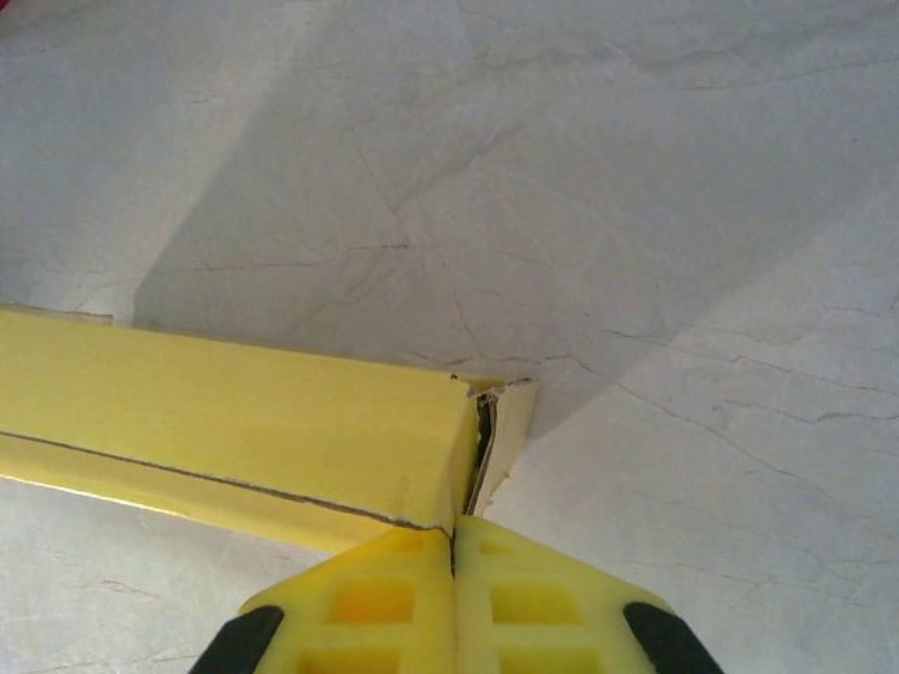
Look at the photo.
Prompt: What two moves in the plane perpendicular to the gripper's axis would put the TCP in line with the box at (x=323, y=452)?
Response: Left: 2.2cm, up: 1.2cm.

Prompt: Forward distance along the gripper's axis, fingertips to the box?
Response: 1.0cm.

